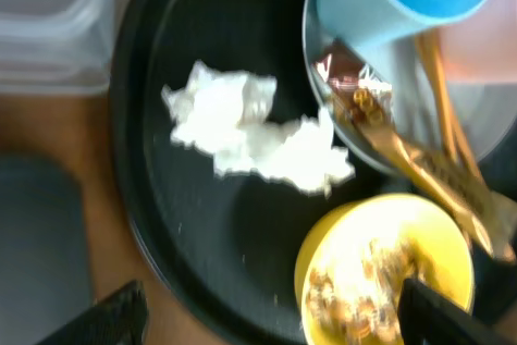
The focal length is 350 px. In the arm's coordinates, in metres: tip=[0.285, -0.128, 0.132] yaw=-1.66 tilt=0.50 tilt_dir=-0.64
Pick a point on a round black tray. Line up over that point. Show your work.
Round black tray: at (221, 228)
Where the gripper would land: (215, 216)
Offset right in the picture ≈ 0.004 m
Offset up in the picture ≈ -0.008 m
Picture right, in the arm's axes = (cos(yaw), sin(yaw)) = (cos(-1.66), sin(-1.66)) = (-0.089, -0.996)
Picture up, in the arm's axes = (-sin(yaw), cos(yaw)) = (0.996, -0.089)
Move = offset right × picture right + offset up × picture up = 0.004 × (-0.089, -0.996) + (-0.008) × (0.996, -0.089) = (-0.008, -0.003) m
New position = tip + move = (0.285, -0.128) + (-0.008, -0.003) = (0.277, -0.131) m
Length of the move = √((-0.008)² + (-0.003)²) = 0.009 m
Lined up already (within 0.02 m)? 0.009 < 0.02, so yes
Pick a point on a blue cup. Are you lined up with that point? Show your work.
Blue cup: at (378, 9)
Where the gripper would land: (215, 216)
Offset right in the picture ≈ 0.072 m
Offset up in the picture ≈ 0.113 m
Picture right, in the arm's axes = (cos(yaw), sin(yaw)) = (cos(-1.66), sin(-1.66)) = (-0.089, -0.996)
Picture up, in the arm's axes = (-sin(yaw), cos(yaw)) = (0.996, -0.089)
Move = offset right × picture right + offset up × picture up = 0.072 × (-0.089, -0.996) + 0.113 × (0.996, -0.089) = (0.106, -0.082) m
New position = tip + move = (0.285, -0.128) + (0.106, -0.082) = (0.391, -0.210) m
Length of the move = √(0.106² + (-0.082)²) = 0.134 m
Lined up (within 0.02 m)? 0.134 ≥ 0.02, so no
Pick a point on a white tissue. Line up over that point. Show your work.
White tissue: at (221, 107)
Where the gripper would land: (215, 216)
Offset right in the picture ≈ -0.002 m
Offset up in the picture ≈ 0.065 m
Picture right, in the arm's axes = (cos(yaw), sin(yaw)) = (cos(-1.66), sin(-1.66)) = (-0.089, -0.996)
Picture up, in the arm's axes = (-sin(yaw), cos(yaw)) = (0.996, -0.089)
Move = offset right × picture right + offset up × picture up = -0.002 × (-0.089, -0.996) + 0.065 × (0.996, -0.089) = (0.065, -0.004) m
New position = tip + move = (0.285, -0.128) + (0.065, -0.004) = (0.350, -0.132) m
Length of the move = √(0.065² + (-0.004)²) = 0.065 m
Lined up already (within 0.02 m)? 0.065 ≥ 0.02, so no
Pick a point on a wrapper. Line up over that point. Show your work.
Wrapper: at (487, 214)
Where the gripper would land: (215, 216)
Offset right in the picture ≈ 0.162 m
Offset up in the picture ≈ 0.003 m
Picture right, in the arm's axes = (cos(yaw), sin(yaw)) = (cos(-1.66), sin(-1.66)) = (-0.089, -0.996)
Picture up, in the arm's axes = (-sin(yaw), cos(yaw)) = (0.996, -0.089)
Move = offset right × picture right + offset up × picture up = 0.162 × (-0.089, -0.996) + 0.003 × (0.996, -0.089) = (-0.011, -0.162) m
New position = tip + move = (0.285, -0.128) + (-0.011, -0.162) = (0.274, -0.290) m
Length of the move = √((-0.011)² + (-0.162)²) = 0.162 m
Lined up already (within 0.02 m)? 0.162 ≥ 0.02, so no
